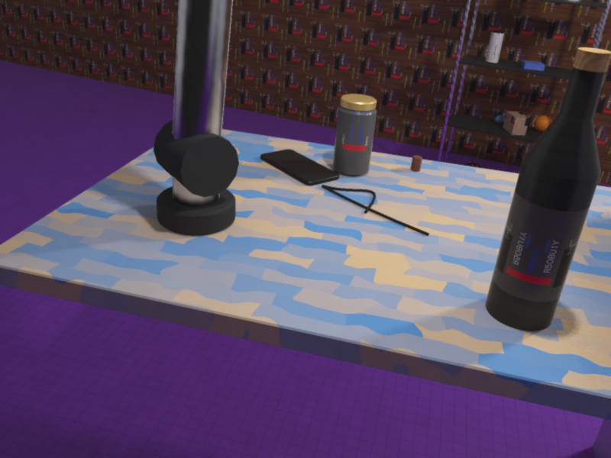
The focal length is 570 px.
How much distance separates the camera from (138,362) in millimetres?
1486

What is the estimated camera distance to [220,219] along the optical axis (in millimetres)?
789

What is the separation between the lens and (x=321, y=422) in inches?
53.01

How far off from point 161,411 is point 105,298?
766 mm

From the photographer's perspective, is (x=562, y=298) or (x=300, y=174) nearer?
(x=562, y=298)

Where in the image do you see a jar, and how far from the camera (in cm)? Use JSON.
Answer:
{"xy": [354, 134], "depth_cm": 98.1}

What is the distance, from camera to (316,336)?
61.4cm

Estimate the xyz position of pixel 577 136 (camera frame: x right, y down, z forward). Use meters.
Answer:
(0.264, -0.090, 0.556)

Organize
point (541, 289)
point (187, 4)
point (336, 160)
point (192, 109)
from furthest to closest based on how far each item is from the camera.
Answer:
point (336, 160) → point (192, 109) → point (187, 4) → point (541, 289)

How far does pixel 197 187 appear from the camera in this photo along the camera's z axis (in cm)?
75.7

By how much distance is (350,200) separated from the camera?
921 mm

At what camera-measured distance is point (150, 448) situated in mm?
1245

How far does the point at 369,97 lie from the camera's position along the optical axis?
997 mm

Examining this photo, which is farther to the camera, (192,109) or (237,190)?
(237,190)

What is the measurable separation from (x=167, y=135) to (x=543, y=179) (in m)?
0.477

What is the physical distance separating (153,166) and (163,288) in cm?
39.2

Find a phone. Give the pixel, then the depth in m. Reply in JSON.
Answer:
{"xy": [299, 167], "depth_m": 1.021}

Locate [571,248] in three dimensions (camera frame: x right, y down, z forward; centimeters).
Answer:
(28.1, 2.1, 60.2)

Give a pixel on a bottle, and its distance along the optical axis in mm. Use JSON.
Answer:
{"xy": [550, 205], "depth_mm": 577}

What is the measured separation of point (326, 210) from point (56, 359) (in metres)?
0.964
